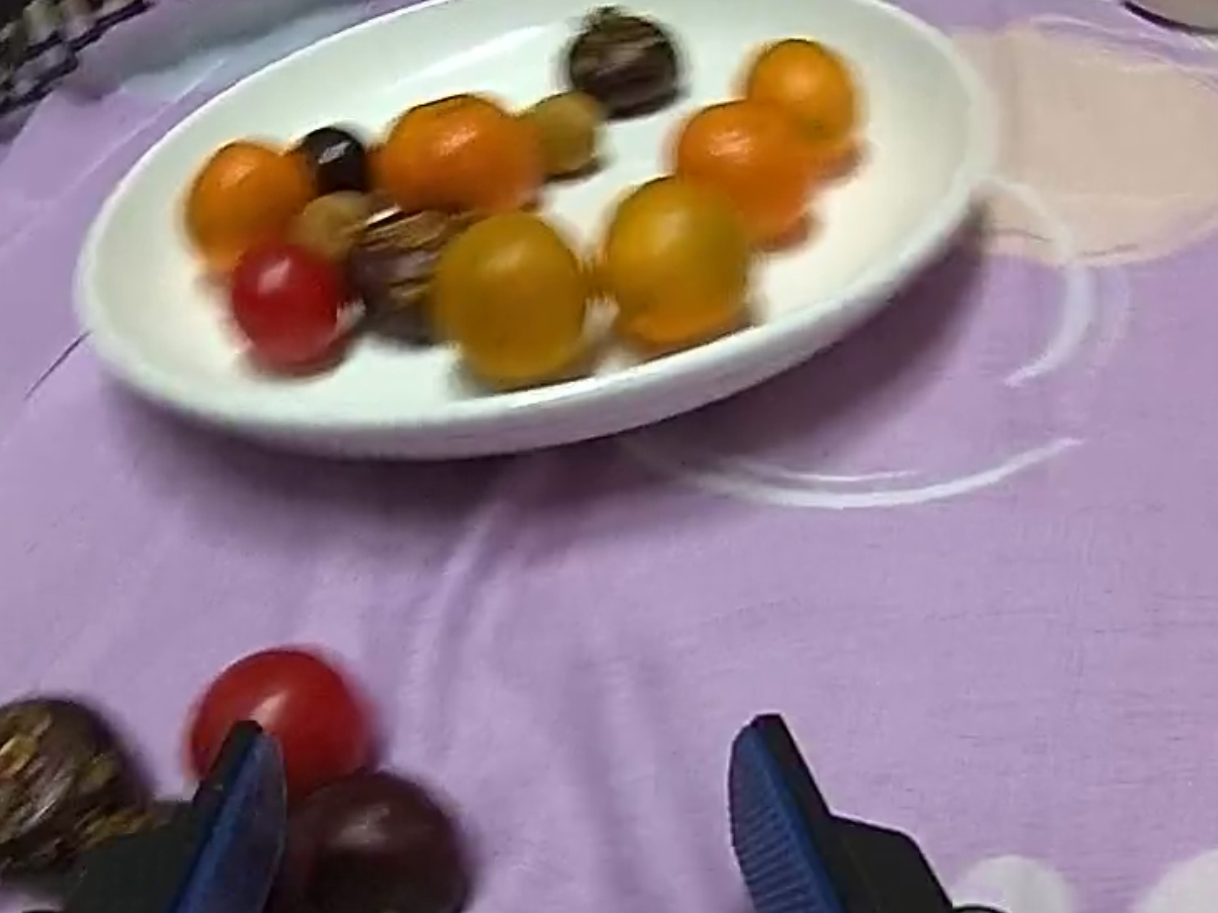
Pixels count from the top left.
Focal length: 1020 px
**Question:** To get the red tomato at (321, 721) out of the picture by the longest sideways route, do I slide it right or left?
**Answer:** right

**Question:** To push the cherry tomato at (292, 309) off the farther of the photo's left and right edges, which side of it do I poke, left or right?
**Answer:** left

